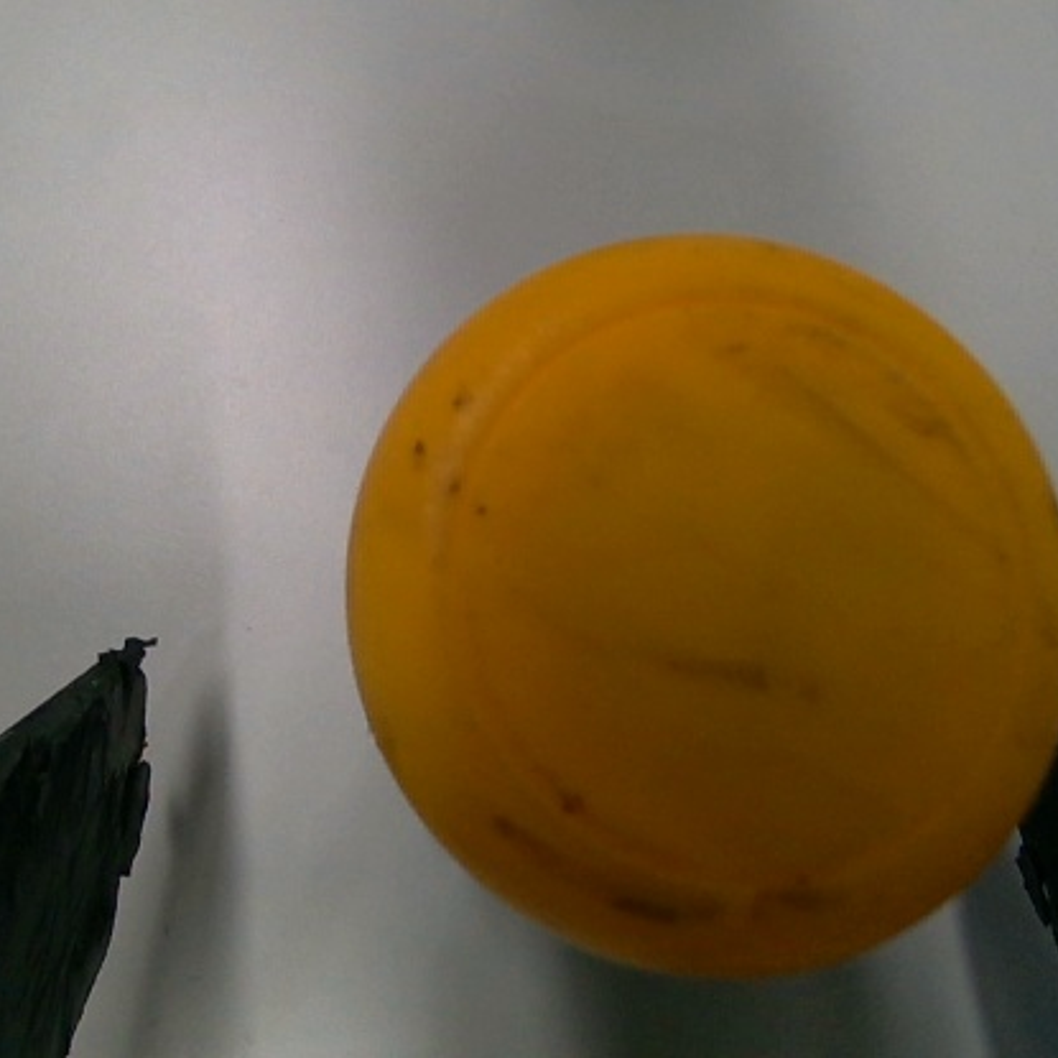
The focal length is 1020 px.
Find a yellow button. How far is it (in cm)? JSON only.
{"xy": [715, 585], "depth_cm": 5.9}
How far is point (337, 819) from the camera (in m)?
0.117
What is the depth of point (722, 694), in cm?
5.9
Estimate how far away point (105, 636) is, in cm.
12.0
